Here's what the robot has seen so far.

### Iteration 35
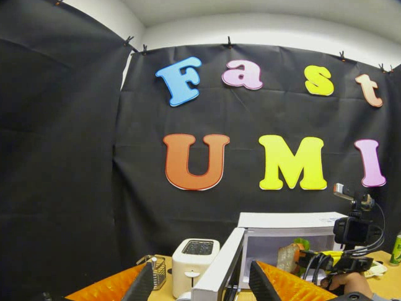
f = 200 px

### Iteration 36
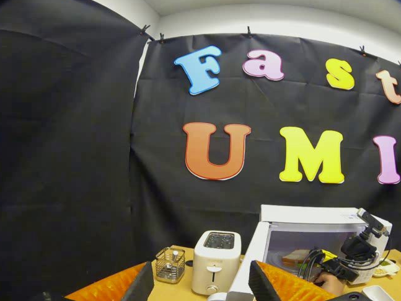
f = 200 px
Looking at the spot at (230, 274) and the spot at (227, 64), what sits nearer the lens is the spot at (230, 274).
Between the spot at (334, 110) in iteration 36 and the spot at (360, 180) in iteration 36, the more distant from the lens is the spot at (334, 110) in iteration 36.
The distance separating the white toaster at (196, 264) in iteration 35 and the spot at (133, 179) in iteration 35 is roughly 59.6 centimetres.
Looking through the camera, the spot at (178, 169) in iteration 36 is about 88.5 centimetres away.
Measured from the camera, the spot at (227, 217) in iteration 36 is 81.3 centimetres away.
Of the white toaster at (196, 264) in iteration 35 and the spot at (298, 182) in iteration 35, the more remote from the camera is the spot at (298, 182) in iteration 35.
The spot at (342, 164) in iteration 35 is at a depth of 81.4 centimetres.
